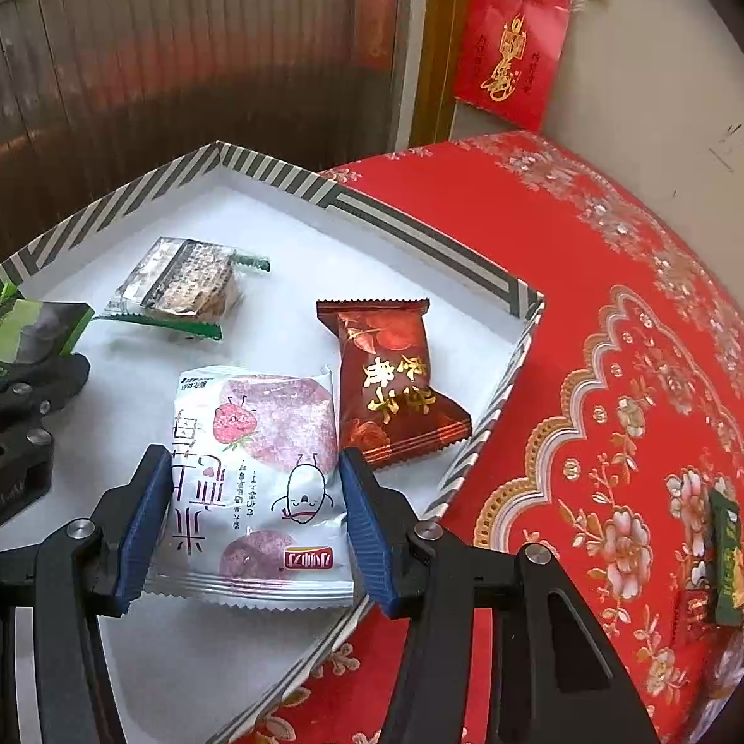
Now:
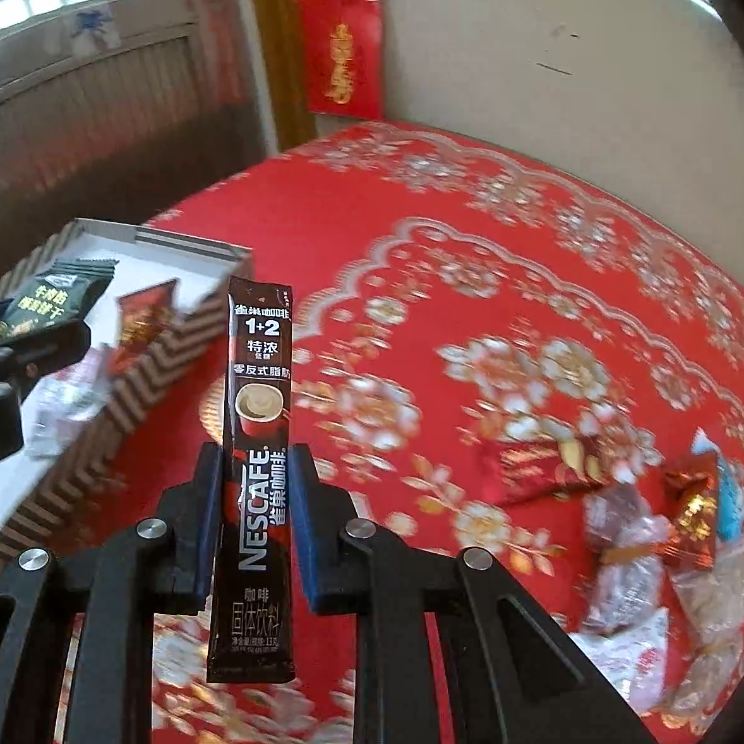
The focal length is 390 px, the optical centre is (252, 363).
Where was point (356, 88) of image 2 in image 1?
[517, 90]
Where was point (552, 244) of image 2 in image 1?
[713, 356]
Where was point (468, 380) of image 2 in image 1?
[680, 519]
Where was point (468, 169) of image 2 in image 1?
[639, 233]
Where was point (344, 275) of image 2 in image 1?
[590, 353]
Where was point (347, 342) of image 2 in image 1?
[610, 458]
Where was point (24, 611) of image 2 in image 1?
on the gripper
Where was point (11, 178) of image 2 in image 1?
[101, 70]
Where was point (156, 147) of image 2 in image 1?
[288, 82]
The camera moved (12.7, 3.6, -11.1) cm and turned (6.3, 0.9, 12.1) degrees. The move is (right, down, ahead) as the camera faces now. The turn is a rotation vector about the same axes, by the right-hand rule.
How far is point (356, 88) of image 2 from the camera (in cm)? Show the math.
Same point in image 1: (517, 90)
Lens distortion: too large to triangulate
Depth by eye ≈ 53.9 cm
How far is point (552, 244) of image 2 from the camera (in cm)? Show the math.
Same point in image 1: (713, 356)
Lens distortion: too large to triangulate
Depth by eye ≈ 27.9 cm
